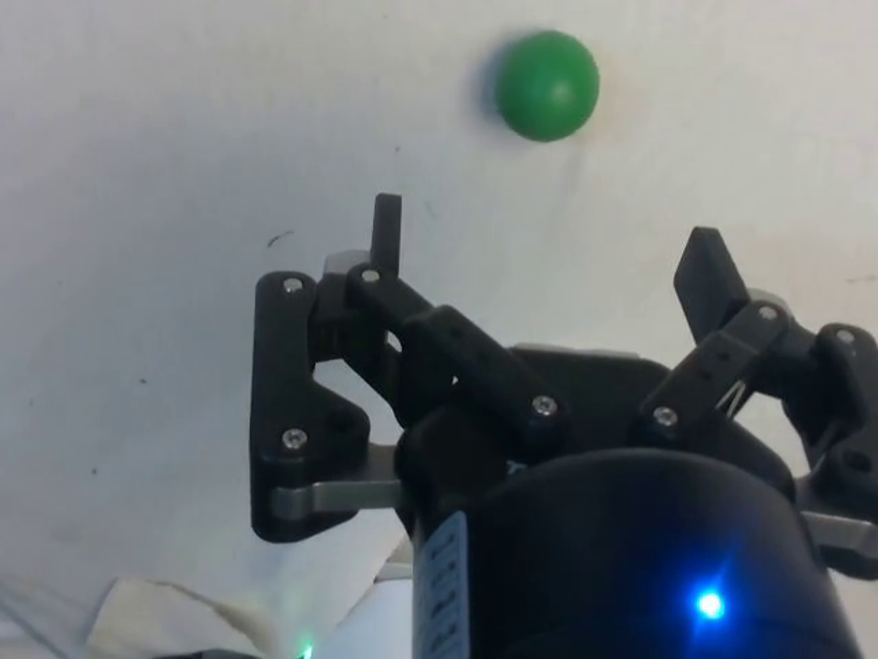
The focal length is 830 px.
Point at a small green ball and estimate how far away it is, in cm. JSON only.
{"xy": [546, 84], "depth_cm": 33.3}
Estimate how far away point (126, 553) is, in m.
0.58
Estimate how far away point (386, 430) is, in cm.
50.3
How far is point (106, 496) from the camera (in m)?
0.55
